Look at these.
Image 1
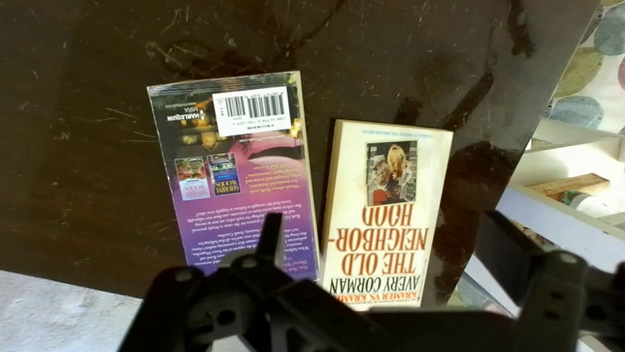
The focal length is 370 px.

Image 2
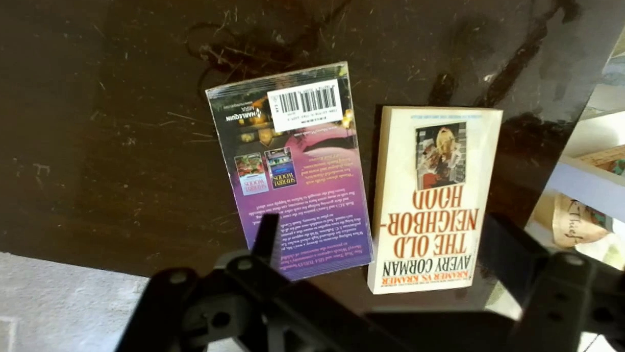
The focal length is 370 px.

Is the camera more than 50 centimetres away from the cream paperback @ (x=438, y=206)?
No
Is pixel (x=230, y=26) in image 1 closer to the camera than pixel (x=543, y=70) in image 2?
Yes
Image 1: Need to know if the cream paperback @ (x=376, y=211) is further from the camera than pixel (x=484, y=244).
Yes
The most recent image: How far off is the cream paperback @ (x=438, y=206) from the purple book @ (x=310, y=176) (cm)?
12.5 centimetres
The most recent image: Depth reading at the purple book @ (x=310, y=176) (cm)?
30.5 centimetres
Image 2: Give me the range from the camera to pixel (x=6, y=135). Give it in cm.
28.1 centimetres
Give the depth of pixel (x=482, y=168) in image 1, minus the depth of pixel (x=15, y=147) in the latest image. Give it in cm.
7.9 centimetres
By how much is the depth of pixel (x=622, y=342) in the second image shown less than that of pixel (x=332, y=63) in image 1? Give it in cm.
19.4 centimetres
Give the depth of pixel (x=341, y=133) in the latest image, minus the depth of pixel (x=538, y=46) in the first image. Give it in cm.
-4.8 centimetres
